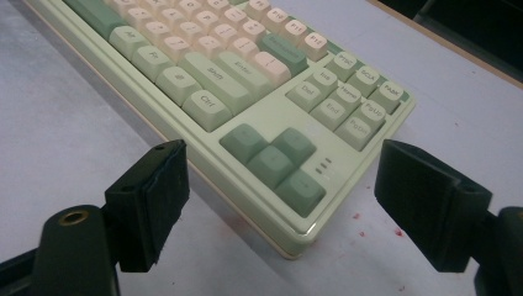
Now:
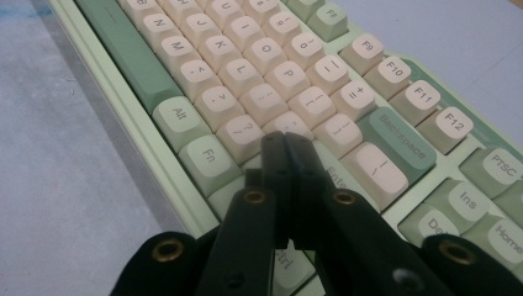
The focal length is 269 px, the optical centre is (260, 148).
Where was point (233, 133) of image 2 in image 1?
[170, 44]
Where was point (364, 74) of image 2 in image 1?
[260, 20]
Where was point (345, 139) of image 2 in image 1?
[247, 50]
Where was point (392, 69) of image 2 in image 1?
[276, 15]
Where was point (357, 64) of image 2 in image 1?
[254, 15]
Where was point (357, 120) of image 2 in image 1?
[254, 41]
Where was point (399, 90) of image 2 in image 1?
[281, 27]
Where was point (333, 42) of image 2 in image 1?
[239, 5]
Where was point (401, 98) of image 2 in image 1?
[283, 30]
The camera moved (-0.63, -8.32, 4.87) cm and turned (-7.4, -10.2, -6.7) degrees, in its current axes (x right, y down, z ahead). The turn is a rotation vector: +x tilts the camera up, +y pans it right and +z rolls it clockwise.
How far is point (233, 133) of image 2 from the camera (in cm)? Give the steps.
In image 1: (170, 44)
Lens distortion: small
Corrected for the turn = (170, 44) rotated by (7.4, 10.2, 6.7) degrees = (232, -1)
Shift in y = -1 - 133 = -134 px
Pixels from centre = -1 - 148 = -149 px
Depth = (focal length * move down - pixels from centre * move ahead) / shift = (269 * (-8.32) - (-149) * 4.87) / (-134) = (-2238.08 - (-725.63)) / (-134) = -1512.45 / (-134) = 11.3 cm
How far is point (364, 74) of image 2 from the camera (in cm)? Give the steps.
In image 1: (260, 20)
Lens distortion: small
Corrected for the turn = (260, 20) rotated by (7.4, 10.2, 6.7) degrees = (329, -25)
Shift in y = -25 - 74 = -99 px
Pixels from centre = -25 - 148 = -173 px
Depth = (focal length * move down - pixels from centre * move ahead) / shift = (269 * (-8.32) - (-173) * 4.87) / (-99) = (-2238.08 - (-842.51)) / (-99) = -1395.57 / (-99) = 14.1 cm
